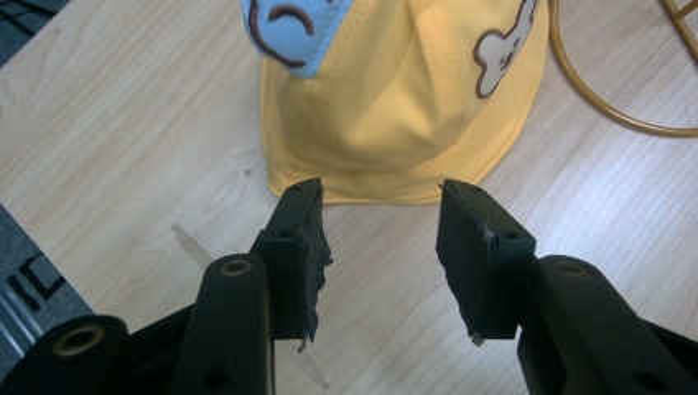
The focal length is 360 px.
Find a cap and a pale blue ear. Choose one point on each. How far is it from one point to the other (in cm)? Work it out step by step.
Cap: at (400, 78), depth ≈ 16.4 cm
Pale blue ear: at (292, 30), depth ≈ 13.4 cm
Difference in the image plane ≈ 4.6 cm
Depth difference = 16.4 - 13.4 = 3.0 cm
Straight-line distance = √(difference in the image plane² + depth difference²) = √(4.6² + 3.0²) = 5.5 cm
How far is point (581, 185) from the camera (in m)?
0.227
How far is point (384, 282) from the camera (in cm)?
23.0
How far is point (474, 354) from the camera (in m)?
0.220
